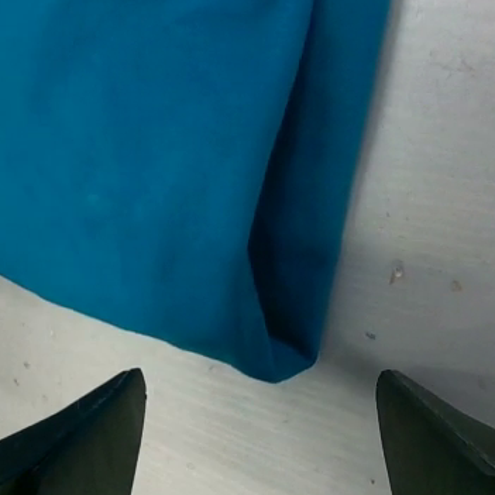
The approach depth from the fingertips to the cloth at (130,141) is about 0.04 m.
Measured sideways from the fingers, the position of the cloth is 0.03 m to the left.
